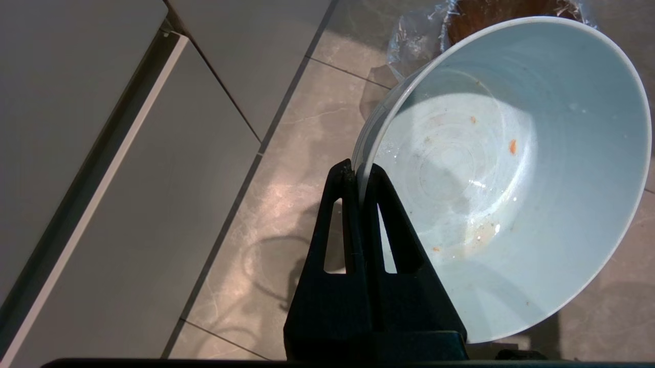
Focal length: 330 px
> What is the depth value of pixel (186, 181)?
38.7 centimeters
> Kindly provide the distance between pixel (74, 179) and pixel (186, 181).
14.7 centimeters
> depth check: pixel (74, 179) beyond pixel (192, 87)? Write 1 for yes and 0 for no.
0
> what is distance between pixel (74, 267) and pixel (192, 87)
18.8 centimeters
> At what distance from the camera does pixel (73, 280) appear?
27.2 centimeters
